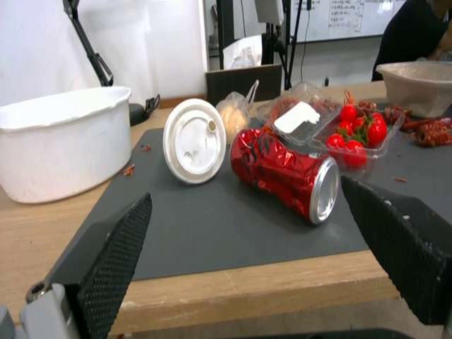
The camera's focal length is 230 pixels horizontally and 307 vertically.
Can you estimate how wide the white lid located at (193,132) actually is? [inches]
3.4 in

For this image, determine the depth of the white lid located at (193,132). [inches]
12.3 in

Tell me the distance between the white lid located at (193,132) and the crushed red can located at (303,180). [inches]
6.1 in

distance camera the crushed red can
[inches]
9.0 in

